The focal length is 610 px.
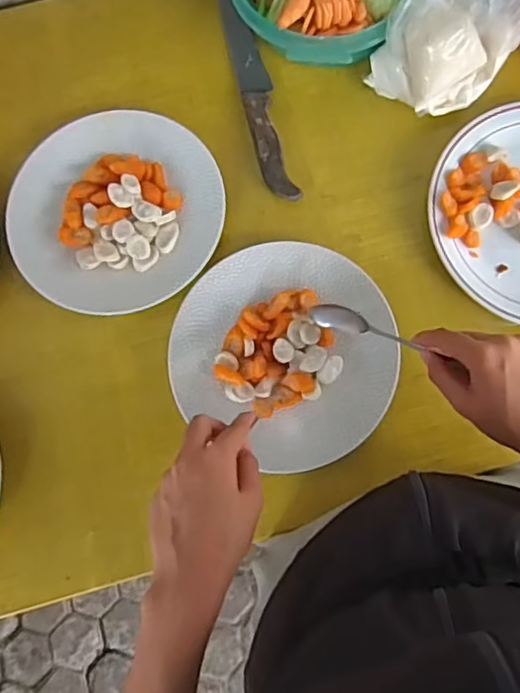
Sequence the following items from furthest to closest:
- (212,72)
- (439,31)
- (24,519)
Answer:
(212,72) > (24,519) > (439,31)

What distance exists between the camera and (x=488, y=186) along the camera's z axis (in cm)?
56.5

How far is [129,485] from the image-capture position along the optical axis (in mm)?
581

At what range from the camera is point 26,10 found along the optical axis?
67.6 centimetres

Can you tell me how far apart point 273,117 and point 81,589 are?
1.567 feet

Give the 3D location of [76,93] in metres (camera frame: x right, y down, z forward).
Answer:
(-0.196, -0.272, 0.650)

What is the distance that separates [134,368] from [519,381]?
0.35 metres

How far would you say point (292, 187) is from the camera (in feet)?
1.92

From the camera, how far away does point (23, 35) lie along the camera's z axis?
668 mm

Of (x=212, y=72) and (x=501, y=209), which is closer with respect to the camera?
(x=501, y=209)

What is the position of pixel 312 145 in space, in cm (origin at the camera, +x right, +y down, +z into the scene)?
(5.3, -20.7, 60.6)

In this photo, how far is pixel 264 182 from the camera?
60.2 centimetres

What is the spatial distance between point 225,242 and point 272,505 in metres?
0.25

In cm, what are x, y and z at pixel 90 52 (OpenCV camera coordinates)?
(-18.5, -32.3, 65.8)

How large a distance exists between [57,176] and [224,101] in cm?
18.4

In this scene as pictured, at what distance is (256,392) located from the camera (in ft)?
1.84

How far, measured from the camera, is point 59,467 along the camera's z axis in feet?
1.91

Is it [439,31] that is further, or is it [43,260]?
[43,260]

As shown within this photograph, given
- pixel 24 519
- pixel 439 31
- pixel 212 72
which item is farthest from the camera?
pixel 212 72

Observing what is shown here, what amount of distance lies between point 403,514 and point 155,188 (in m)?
0.38

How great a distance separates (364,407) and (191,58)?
413 millimetres

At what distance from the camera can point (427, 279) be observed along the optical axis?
565 mm
